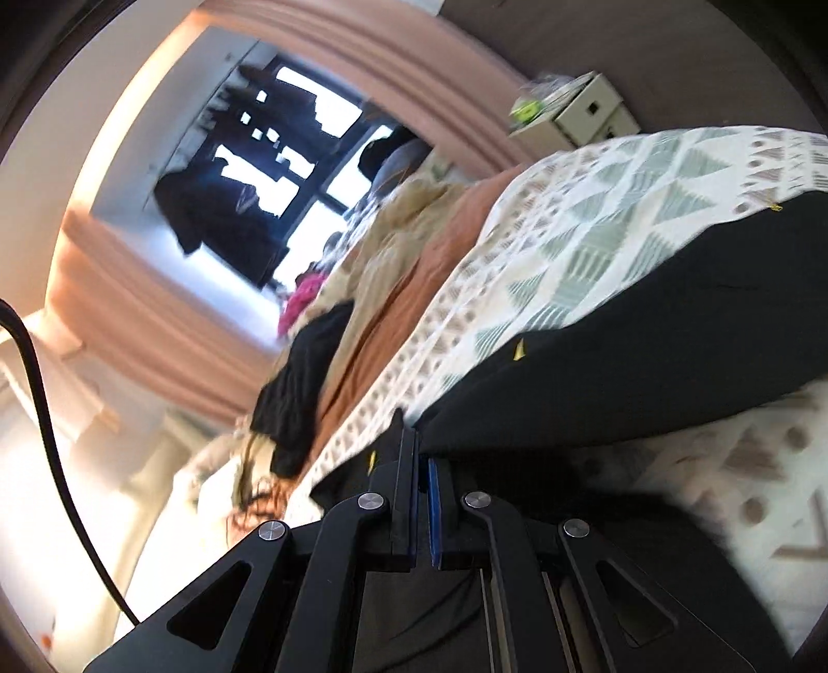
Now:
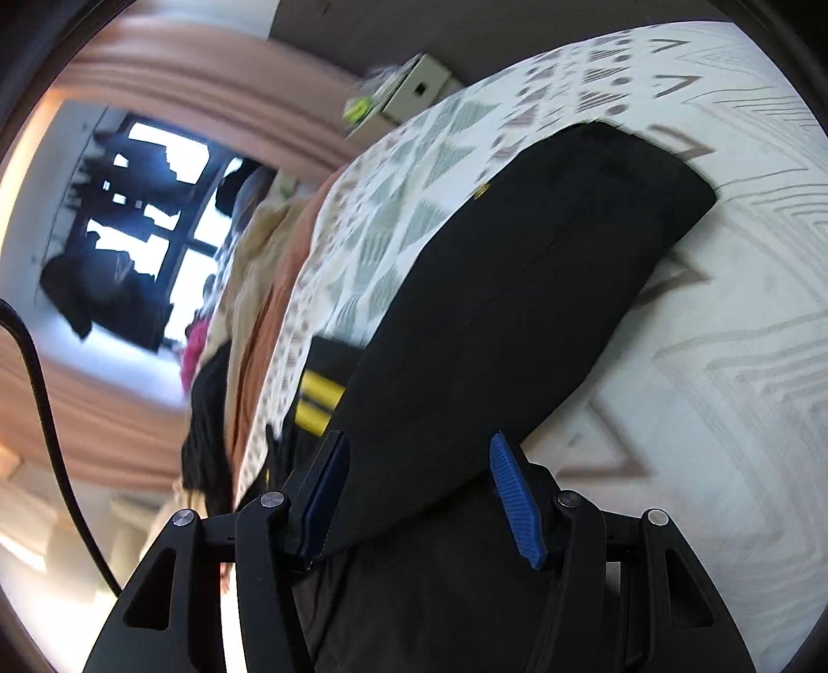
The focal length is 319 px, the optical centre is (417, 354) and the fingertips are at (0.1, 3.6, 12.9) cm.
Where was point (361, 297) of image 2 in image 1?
[571, 313]
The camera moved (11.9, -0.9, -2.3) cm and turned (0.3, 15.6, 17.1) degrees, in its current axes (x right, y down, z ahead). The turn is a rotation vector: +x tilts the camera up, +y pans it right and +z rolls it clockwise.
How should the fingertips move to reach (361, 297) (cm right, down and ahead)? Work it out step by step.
Same point in image 1: (571, 313)
Lens distortion: too large to triangulate
Depth by eye ≈ 36.3 cm
Right of the camera ≈ -6.5 cm
Down from the camera ≈ -6.6 cm
Offset = (right, down, depth) - fingertips = (-6.5, -6.6, 36.3) - (0.1, 3.6, 12.9) = (-6.6, -10.2, 23.4) cm
If I closed now, would that point be between the fingertips? no
